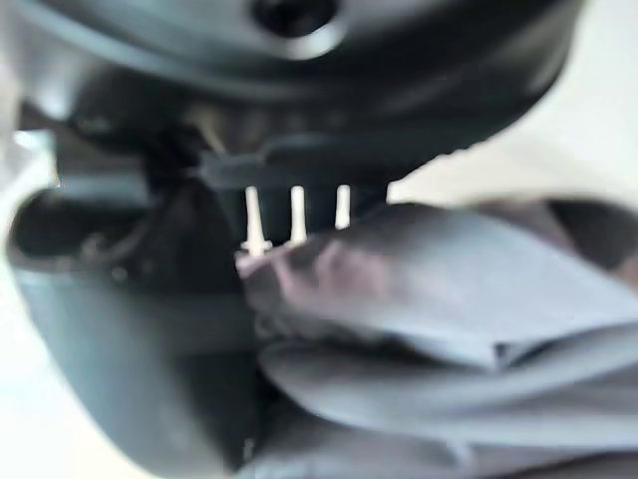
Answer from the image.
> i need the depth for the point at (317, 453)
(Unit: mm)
approx. 97 mm
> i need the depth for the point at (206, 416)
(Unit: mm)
approx. 79 mm
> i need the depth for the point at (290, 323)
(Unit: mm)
approx. 97 mm
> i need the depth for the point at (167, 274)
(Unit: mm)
approx. 61 mm
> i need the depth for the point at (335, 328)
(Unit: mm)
approx. 97 mm
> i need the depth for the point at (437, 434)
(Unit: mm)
approx. 92 mm
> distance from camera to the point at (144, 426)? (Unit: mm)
approx. 74 mm
